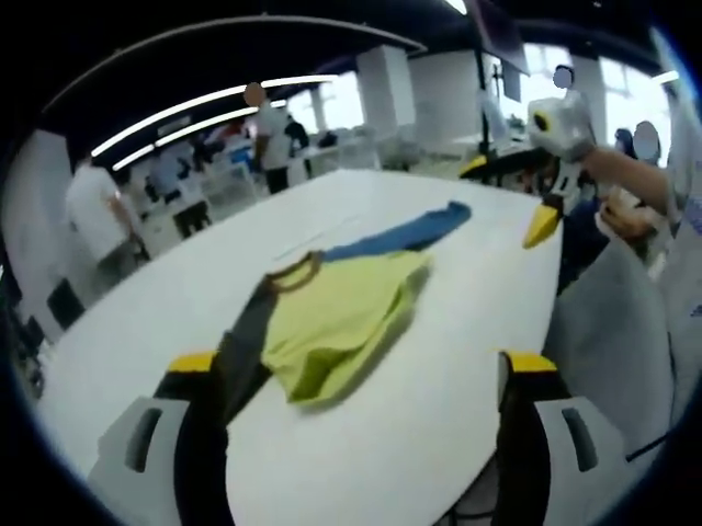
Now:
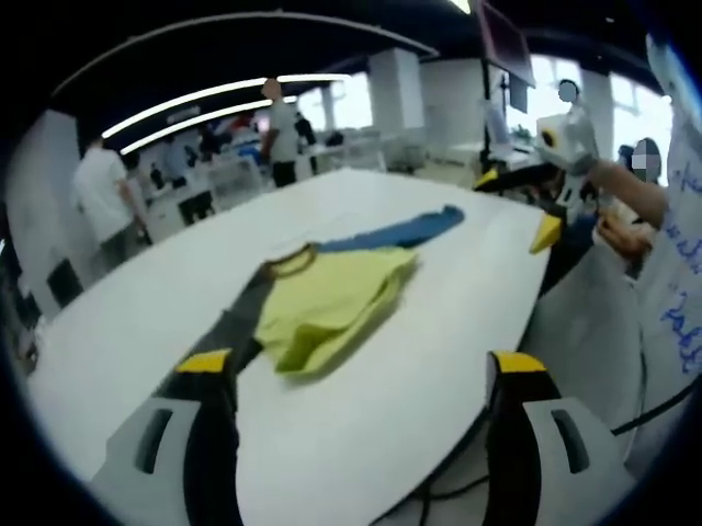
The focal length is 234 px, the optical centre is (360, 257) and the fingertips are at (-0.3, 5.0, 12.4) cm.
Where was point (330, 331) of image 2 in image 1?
[344, 352]
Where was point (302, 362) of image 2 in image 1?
[316, 388]
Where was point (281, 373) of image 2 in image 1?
[294, 402]
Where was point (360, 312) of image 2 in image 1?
[374, 328]
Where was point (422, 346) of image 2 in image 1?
[444, 360]
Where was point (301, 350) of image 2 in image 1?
[314, 375]
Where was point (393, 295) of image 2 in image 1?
[408, 305]
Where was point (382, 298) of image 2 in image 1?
[396, 310]
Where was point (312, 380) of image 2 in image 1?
[328, 407]
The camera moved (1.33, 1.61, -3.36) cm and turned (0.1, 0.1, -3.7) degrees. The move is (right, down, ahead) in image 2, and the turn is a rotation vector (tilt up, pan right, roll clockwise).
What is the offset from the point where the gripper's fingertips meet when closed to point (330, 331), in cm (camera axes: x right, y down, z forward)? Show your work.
Same point in image 1: (344, 352)
Lens distortion: too large to triangulate
Depth ~ 30.1 cm
Right of the camera ~ -4.0 cm
Down from the camera ~ 9.9 cm
From the fingertips = (right, down, depth) - fingertips = (-4.0, 9.9, 30.1) - (-0.3, 5.0, 12.4) = (-3.7, 4.9, 17.7) cm
Between the fingers? no
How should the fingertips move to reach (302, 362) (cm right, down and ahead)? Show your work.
Same point in image 1: (316, 388)
Lens distortion: too large to triangulate
Depth ~ 27.7 cm
Right of the camera ~ -7.7 cm
Down from the camera ~ 13.6 cm
From the fingertips = (right, down, depth) - fingertips = (-7.7, 13.6, 27.7) - (-0.3, 5.0, 12.4) = (-7.4, 8.6, 15.3) cm
Between the fingers? no
